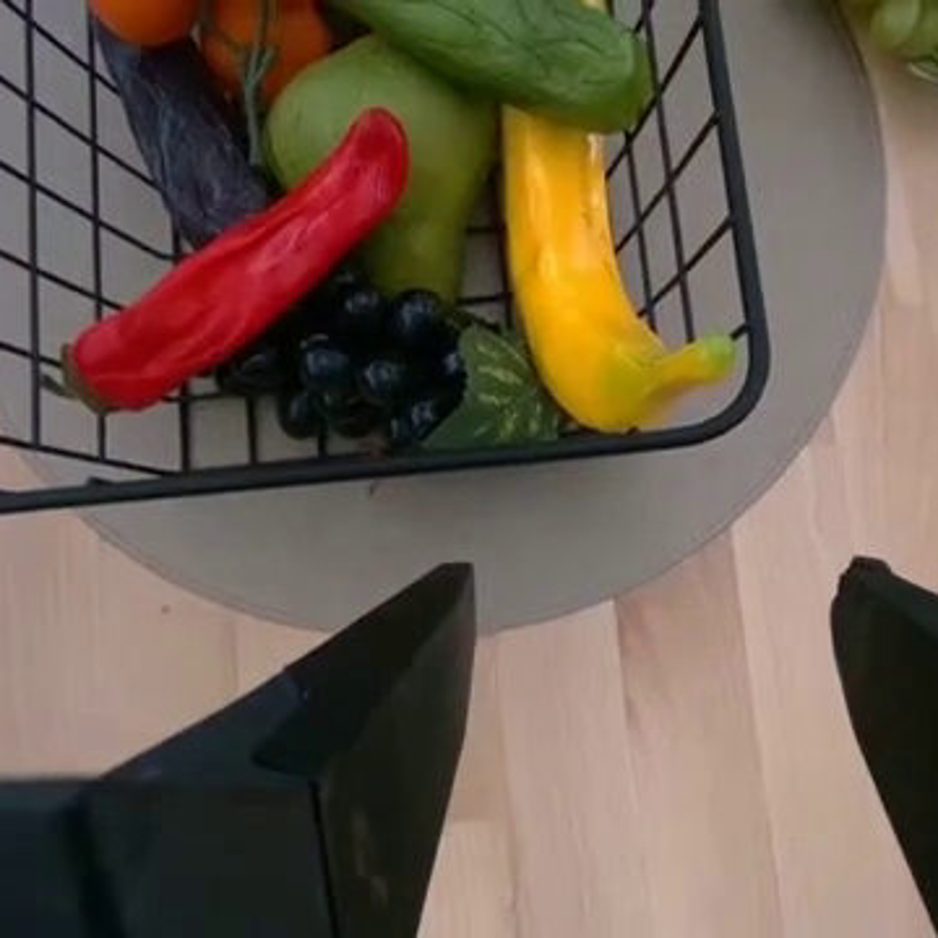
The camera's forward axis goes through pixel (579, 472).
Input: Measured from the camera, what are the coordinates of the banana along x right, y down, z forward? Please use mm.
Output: 0, -52, 246
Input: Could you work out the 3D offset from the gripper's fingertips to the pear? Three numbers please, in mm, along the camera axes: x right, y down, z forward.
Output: -64, -99, 179
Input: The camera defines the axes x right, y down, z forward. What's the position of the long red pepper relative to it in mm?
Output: -101, -62, 254
